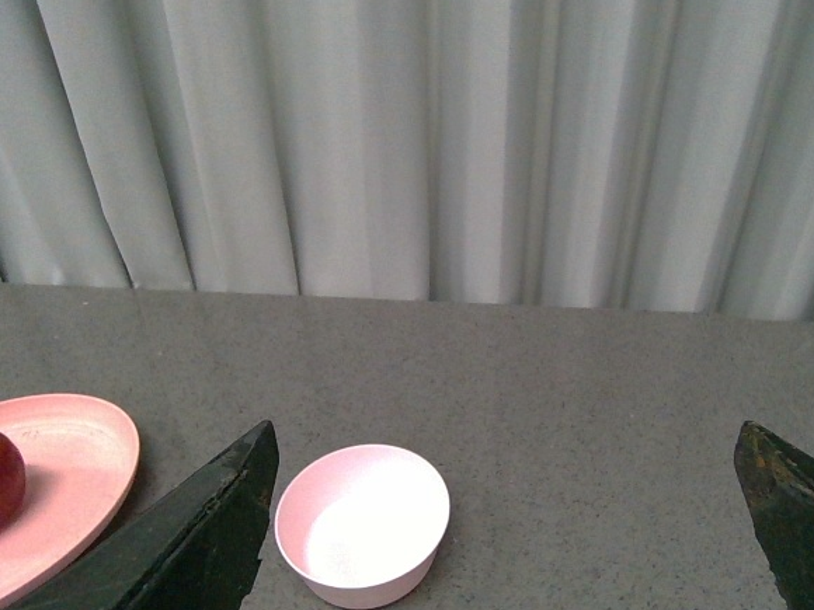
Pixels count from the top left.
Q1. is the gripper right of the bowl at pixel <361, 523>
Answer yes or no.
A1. Yes.

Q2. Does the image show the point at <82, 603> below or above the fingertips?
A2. Below.

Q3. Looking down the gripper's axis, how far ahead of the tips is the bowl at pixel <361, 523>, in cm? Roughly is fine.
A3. 21 centimeters.

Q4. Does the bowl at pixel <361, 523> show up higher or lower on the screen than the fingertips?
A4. Lower.

